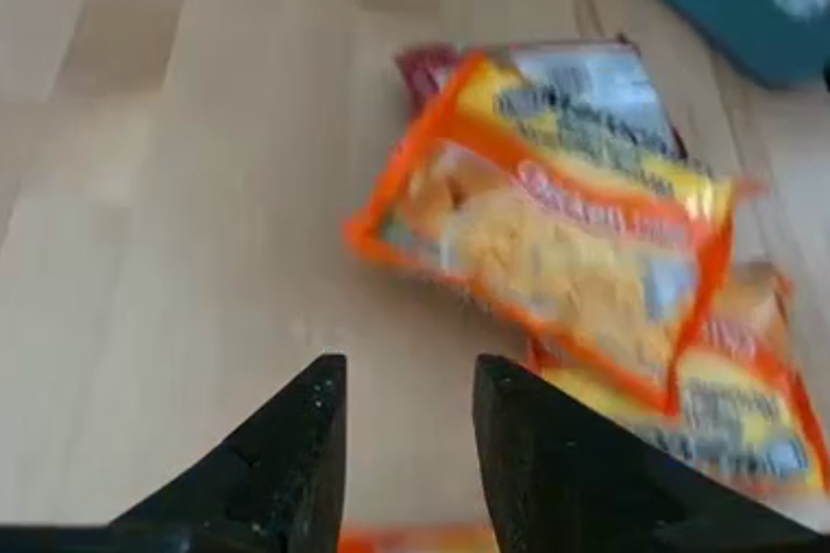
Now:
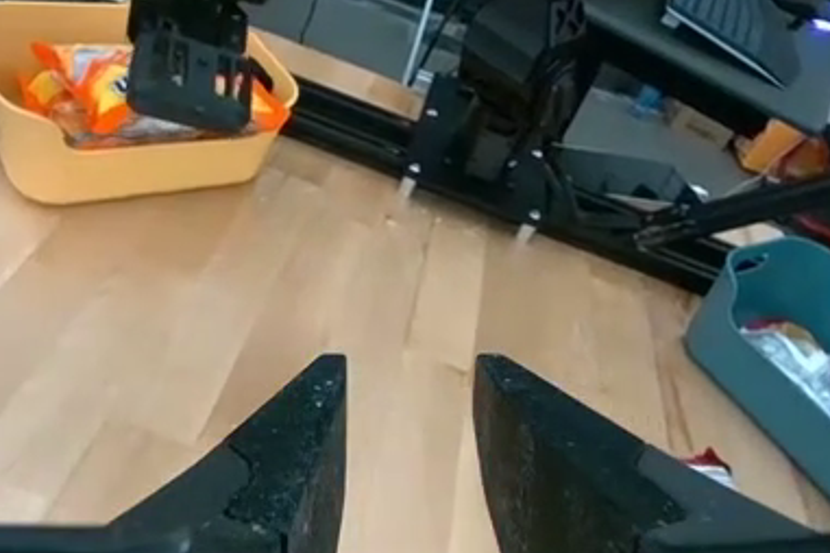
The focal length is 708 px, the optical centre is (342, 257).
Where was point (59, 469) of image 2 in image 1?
out of view
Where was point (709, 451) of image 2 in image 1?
[619, 35]
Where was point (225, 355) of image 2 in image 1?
[66, 4]
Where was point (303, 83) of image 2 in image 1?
out of view
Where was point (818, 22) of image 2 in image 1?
out of view
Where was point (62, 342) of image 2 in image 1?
out of view
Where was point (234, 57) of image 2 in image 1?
out of view
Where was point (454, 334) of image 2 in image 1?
out of view
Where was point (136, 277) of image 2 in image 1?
out of view
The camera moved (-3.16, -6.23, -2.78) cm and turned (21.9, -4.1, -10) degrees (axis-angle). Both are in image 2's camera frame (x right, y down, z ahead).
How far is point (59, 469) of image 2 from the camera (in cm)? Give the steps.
Same point in image 1: out of view, so can't triangulate
Estimated depth ≈ 33.6 cm
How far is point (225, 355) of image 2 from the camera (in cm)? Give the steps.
Same point in image 1: (66, 4)
Lens distortion: small
Without the rotation = (66, 4) rotated by (-21.9, 4.1, 10) degrees = (160, 250)
Parallax in y = 250 − 355 = -105 px
Pixels from centre = 250 − 257 = -7 px
Depth = (focal length × move down − pixels from centre × move ahead) ÷ parallax = (708 × (-6.23) − (-7) × (-2.78)) ÷ (-105) = (-4410.84 − 19.46) ÷ (-105) = -4430.3 ÷ (-105) = 42.2 cm
